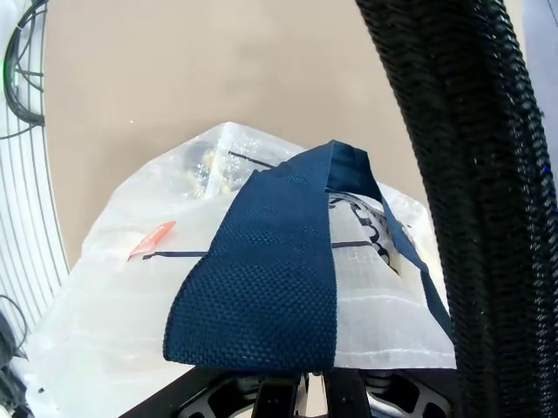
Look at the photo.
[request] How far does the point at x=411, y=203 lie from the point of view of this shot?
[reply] 0.318 m
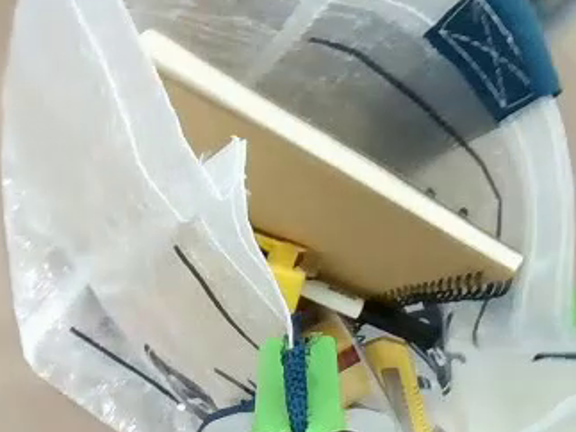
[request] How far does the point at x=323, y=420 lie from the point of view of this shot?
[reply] 0.128 m
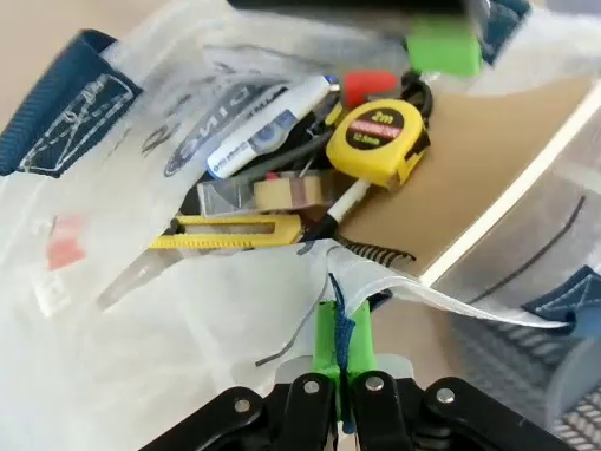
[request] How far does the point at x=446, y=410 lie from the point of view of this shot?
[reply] 0.094 m
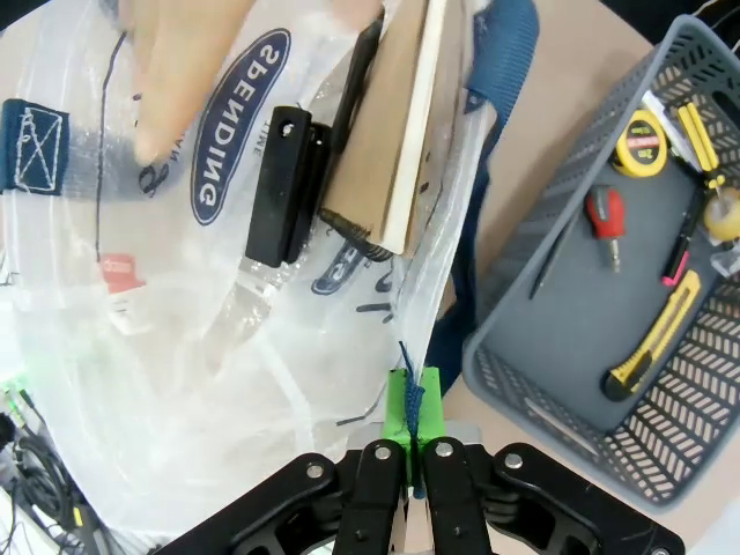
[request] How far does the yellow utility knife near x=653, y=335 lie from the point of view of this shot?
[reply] 0.308 m
